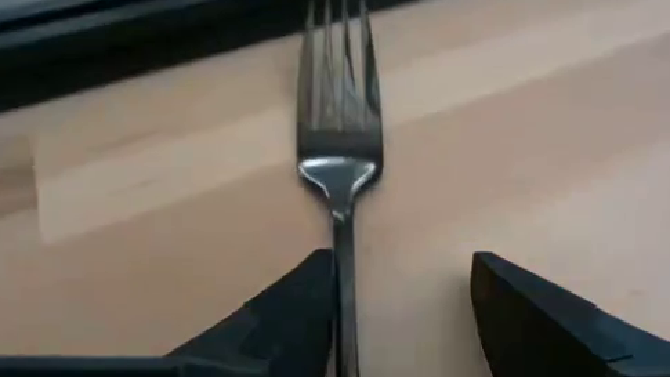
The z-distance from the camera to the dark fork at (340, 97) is 0.133 m.
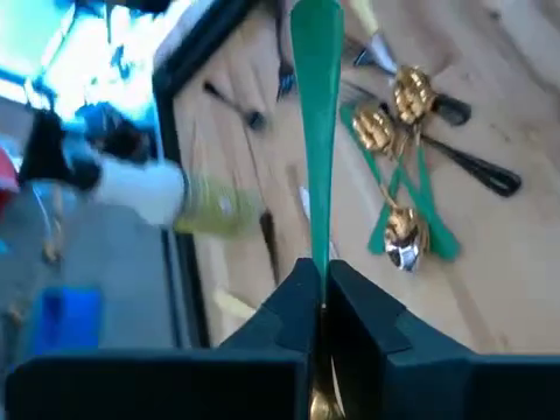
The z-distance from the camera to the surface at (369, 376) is 0.064 m.
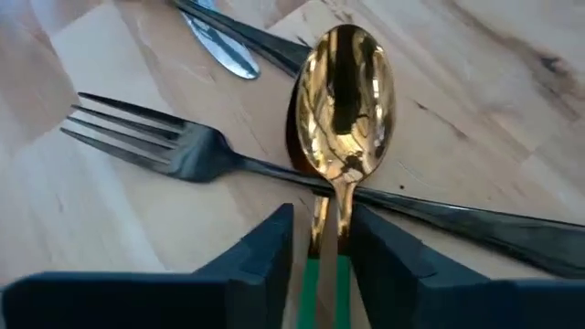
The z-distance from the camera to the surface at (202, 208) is 0.118 m.
